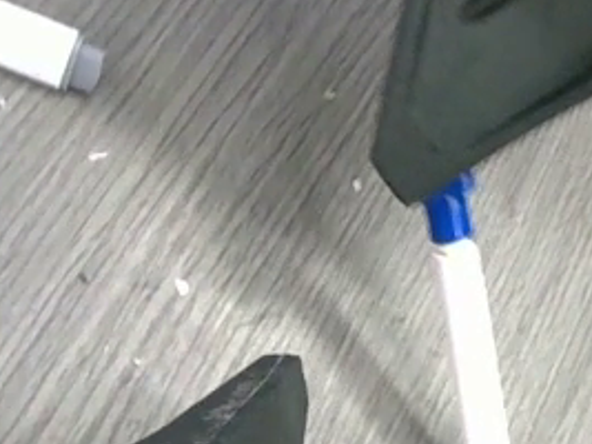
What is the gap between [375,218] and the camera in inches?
9.18

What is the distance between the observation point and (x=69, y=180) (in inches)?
8.45

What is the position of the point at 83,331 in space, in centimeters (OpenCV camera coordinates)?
(-4.2, 2.3, 20.6)

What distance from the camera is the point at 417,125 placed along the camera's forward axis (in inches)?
6.76

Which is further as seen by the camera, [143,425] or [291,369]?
[143,425]

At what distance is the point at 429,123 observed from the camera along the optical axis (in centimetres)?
17.1

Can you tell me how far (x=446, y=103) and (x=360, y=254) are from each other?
0.07 m

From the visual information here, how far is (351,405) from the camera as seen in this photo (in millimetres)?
217

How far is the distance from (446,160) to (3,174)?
94 mm

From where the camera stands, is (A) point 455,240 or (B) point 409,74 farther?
(A) point 455,240

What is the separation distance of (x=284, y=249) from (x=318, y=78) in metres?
0.04

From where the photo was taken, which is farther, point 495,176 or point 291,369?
point 495,176

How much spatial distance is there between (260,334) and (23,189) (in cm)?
5.7

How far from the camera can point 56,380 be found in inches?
7.94

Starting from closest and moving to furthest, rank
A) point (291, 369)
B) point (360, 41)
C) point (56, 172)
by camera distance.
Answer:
point (291, 369) → point (56, 172) → point (360, 41)

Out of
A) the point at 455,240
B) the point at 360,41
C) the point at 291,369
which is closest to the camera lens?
the point at 291,369

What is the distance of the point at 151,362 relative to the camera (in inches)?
8.18

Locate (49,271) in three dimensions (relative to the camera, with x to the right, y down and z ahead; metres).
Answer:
(-0.049, 0.010, 0.208)

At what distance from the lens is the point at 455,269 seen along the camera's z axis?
193mm

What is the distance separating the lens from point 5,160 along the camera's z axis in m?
0.21

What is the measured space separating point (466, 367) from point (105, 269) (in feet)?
0.26

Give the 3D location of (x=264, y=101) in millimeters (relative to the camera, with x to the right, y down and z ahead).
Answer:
(-6, -28, 234)

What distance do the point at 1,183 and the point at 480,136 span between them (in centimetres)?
10.0
